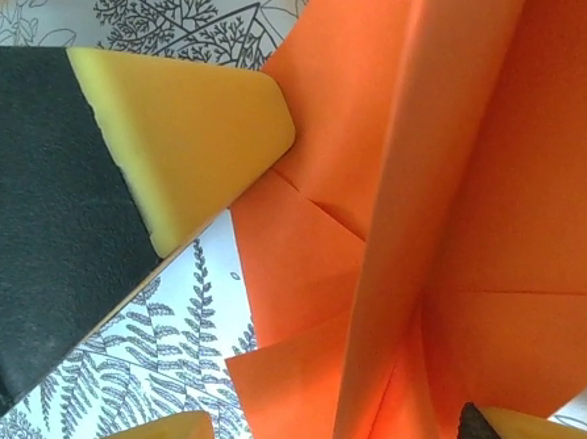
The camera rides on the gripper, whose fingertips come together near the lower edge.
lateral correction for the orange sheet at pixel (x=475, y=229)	right
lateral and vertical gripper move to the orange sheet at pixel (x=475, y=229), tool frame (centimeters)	right: 2.7, up: 3.0
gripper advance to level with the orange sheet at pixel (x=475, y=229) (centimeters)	2.2
